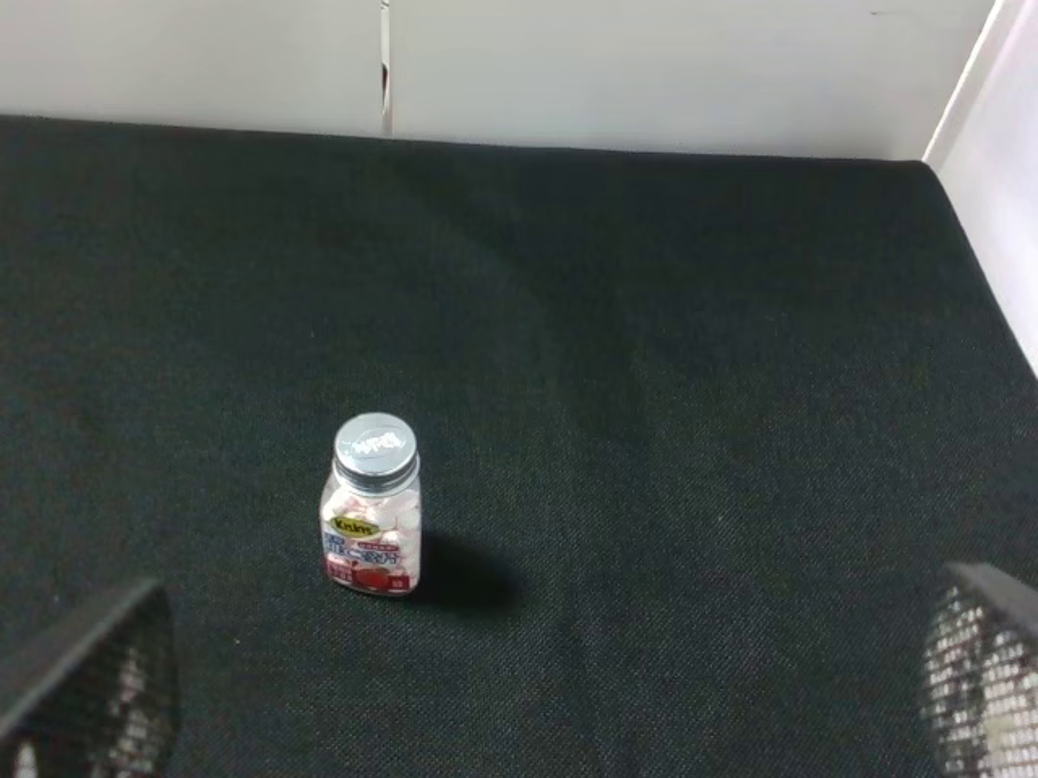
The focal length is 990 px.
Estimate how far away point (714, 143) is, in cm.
70.9
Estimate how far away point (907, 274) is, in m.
0.605
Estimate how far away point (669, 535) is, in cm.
45.9
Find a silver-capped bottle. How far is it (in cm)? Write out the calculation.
Pixel: (373, 506)
Endpoints: (320, 504), (420, 504)
Apparent size = 420 - 320 = 100 px
Actual size ≈ 3.9 cm
Depth = focal length * actual size / apparent size = 990 * 3.9 / 100 = 38.6 cm
